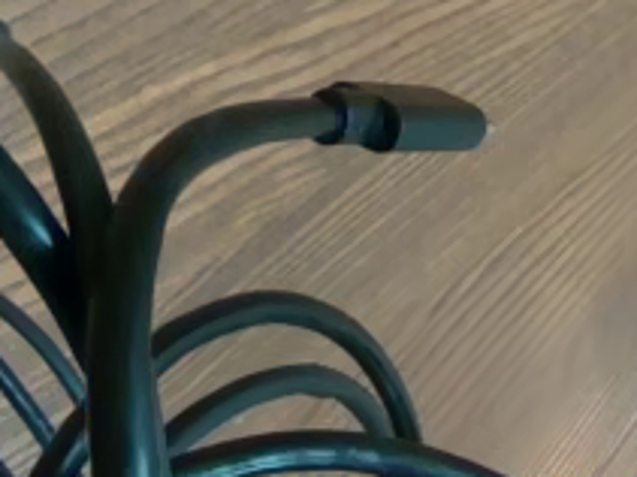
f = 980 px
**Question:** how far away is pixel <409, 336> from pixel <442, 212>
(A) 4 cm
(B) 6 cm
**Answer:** B

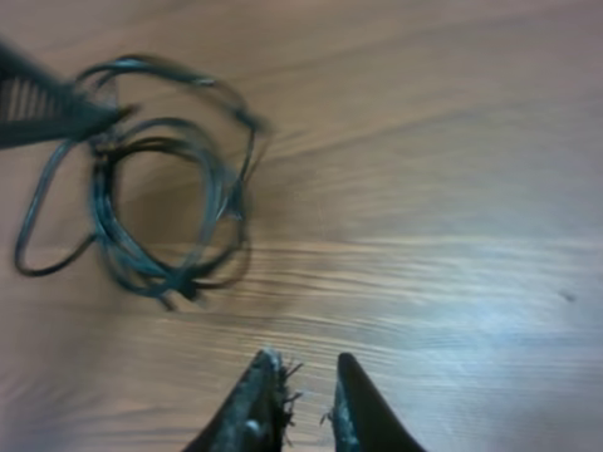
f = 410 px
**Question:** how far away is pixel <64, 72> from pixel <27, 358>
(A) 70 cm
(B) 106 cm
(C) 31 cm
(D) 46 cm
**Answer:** D

